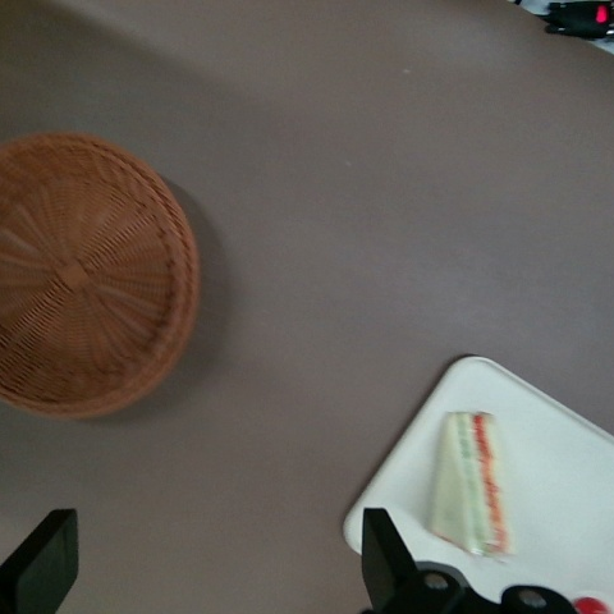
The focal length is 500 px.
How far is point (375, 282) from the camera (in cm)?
53.6
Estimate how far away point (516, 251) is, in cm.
52.4
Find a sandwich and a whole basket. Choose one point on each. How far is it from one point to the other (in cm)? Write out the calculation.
Sandwich: at (471, 485), depth ≈ 54.2 cm
Whole basket: at (60, 274), depth ≈ 53.4 cm
Gap in the image plane ≈ 50.3 cm
Depth gap = 54.2 − 53.4 = 0.8 cm
Straight-line distance = √(gap in the image plane² + depth gap²) = √(50.3² + 0.8²) = 50.3 cm
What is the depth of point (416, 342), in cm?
53.8
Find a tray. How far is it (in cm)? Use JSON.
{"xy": [590, 475], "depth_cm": 53.9}
